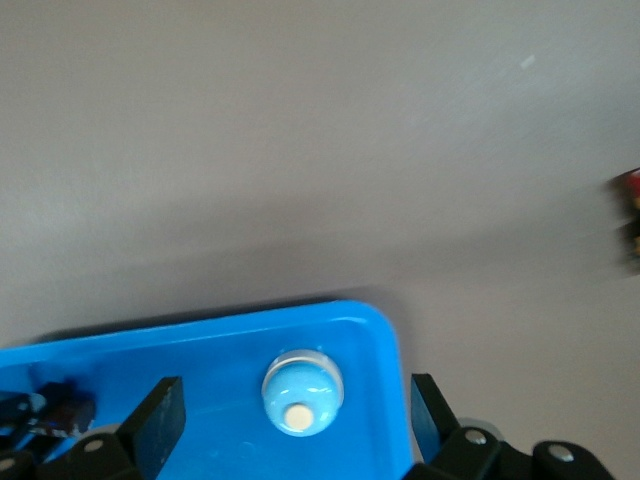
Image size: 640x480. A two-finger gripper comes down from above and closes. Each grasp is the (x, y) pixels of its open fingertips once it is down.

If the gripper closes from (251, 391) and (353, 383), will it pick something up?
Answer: Yes

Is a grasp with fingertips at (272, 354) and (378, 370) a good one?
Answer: No

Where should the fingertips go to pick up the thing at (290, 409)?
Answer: [[249, 378], [354, 394]]

